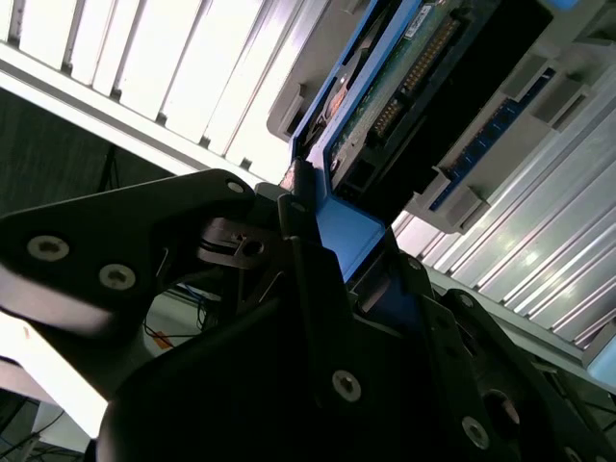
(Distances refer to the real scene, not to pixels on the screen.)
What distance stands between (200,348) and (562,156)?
37.1 centimetres

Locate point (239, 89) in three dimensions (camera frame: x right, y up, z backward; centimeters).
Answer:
(-5.5, 11.3, -30.6)

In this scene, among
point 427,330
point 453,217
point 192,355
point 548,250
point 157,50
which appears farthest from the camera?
point 548,250

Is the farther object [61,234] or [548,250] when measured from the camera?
[548,250]

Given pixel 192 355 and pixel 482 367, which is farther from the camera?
pixel 482 367

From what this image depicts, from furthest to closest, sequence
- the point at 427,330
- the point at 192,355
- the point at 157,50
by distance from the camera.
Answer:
the point at 157,50 → the point at 427,330 → the point at 192,355

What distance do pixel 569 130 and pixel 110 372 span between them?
0.378 m

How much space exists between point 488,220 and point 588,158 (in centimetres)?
9.8

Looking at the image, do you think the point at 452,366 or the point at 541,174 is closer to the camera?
the point at 452,366

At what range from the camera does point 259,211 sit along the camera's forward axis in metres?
0.114

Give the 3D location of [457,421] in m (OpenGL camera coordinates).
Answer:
(0.027, -0.034, -0.067)

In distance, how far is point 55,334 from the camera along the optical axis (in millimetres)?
66

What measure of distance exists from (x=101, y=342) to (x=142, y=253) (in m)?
0.018

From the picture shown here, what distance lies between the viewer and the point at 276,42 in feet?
0.946

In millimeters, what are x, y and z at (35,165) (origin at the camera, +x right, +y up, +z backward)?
(-835, 196, -1158)

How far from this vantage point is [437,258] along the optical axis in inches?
15.26

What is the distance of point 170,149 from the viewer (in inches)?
13.21

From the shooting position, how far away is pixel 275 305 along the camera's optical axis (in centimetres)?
8.3

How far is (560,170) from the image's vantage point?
33.9 cm

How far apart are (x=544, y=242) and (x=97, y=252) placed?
0.413 m

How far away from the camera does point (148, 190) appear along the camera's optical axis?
0.094 metres

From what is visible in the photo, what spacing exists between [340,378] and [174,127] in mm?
303

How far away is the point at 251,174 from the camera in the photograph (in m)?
0.344
